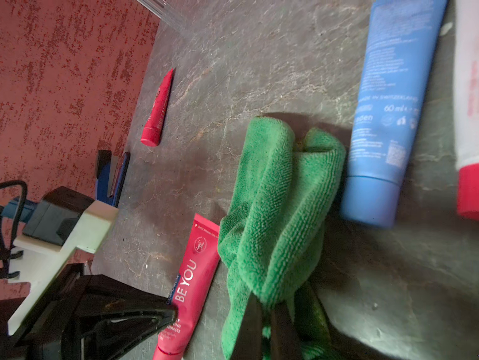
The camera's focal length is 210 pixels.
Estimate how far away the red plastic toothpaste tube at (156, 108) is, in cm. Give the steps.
Real span ≈ 13.6 cm
Edge pixels: (149, 146), (163, 79)
Span in the image = √((163 - 149)² + (146 - 79)²) = 68 px
Distance from the camera = focal length · real span / span in the image = 210 · 13.6 / 68 = 42.0 cm
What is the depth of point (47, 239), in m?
0.149
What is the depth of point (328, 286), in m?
0.143
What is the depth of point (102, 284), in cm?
19.4
